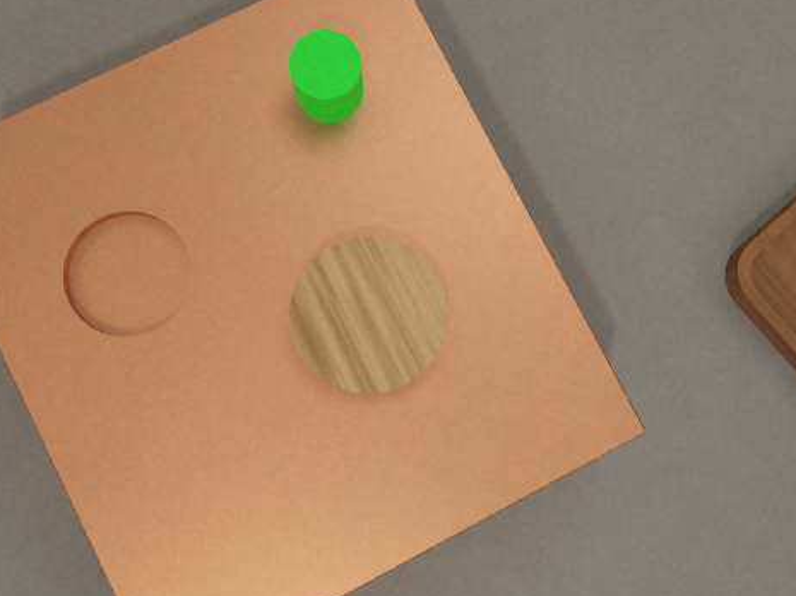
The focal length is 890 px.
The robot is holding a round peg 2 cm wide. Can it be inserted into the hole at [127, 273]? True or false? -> true
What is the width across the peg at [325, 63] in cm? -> 2 cm
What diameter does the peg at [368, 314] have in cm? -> 4 cm
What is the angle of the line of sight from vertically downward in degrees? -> 6 deg
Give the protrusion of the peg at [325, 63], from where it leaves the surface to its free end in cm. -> 2 cm
